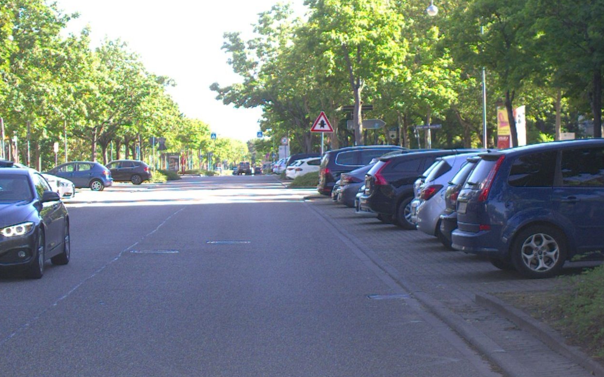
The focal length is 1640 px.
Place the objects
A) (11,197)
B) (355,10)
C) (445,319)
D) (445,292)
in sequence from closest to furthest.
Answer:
(445,319) → (445,292) → (11,197) → (355,10)

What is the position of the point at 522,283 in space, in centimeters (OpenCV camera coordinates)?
(253, 108, 1890)

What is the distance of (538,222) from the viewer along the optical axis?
19.0 metres

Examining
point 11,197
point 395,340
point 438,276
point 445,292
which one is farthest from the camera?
point 11,197

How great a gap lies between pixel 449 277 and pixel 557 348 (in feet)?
25.1

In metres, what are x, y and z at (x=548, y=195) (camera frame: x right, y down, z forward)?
(2.85, 0.09, 19.04)

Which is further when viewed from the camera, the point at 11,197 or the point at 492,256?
the point at 11,197

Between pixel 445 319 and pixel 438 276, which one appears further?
pixel 438 276

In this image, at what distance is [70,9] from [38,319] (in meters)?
63.3

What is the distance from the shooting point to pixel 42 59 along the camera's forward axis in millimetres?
76409

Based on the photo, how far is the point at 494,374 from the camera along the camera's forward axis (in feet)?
38.0

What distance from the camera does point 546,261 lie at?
19044 mm

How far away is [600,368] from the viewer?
35.6 ft

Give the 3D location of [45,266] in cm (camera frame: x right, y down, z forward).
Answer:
(-326, 99, 2084)

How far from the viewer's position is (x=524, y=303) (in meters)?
15.5

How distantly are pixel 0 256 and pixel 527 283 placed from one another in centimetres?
661

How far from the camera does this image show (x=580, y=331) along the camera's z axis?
12.7 metres

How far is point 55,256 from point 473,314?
6966 mm

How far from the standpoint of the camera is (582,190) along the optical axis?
19.0 metres

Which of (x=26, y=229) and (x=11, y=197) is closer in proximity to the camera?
(x=26, y=229)

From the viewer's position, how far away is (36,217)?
20480mm

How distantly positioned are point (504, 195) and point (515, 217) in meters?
0.30

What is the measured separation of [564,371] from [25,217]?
416 inches
